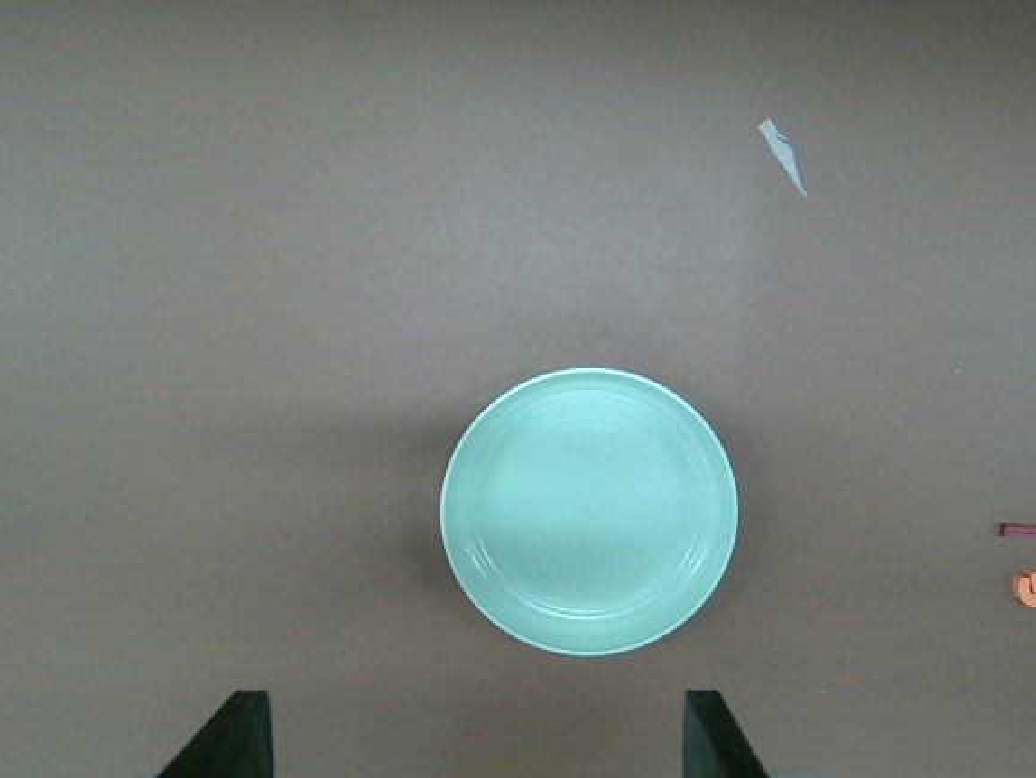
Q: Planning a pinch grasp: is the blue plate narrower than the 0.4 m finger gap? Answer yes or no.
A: Yes
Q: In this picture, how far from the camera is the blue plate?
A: The depth is 0.483 m.
